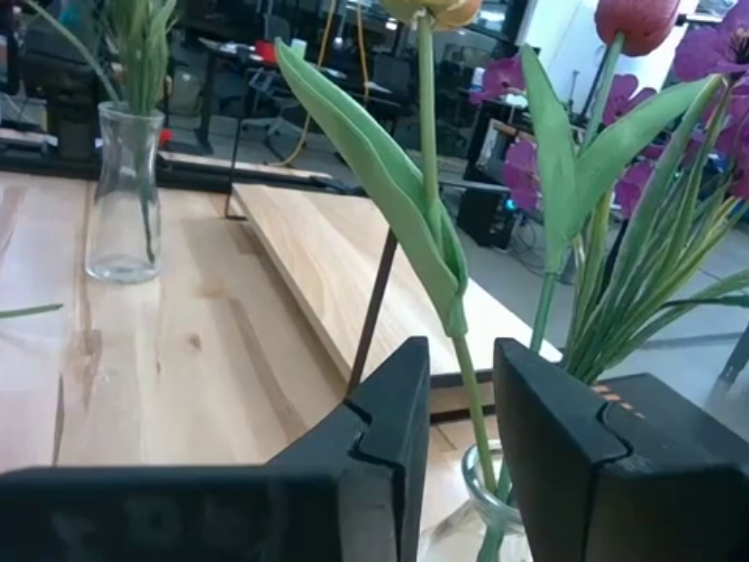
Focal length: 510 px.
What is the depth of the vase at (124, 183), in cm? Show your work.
Physical size ≈ 14.6 cm
Edges: (122, 283), (126, 107)
Size in pixels = sqrt((126 - 122)^2 + (283 - 107)^2) = 176 px
Depth = focal length * physical size / size in pixels = 510 * 14.6 / 176 = 42.3 cm
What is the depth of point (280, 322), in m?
0.445
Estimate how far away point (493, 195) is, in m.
3.501
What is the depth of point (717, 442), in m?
2.007
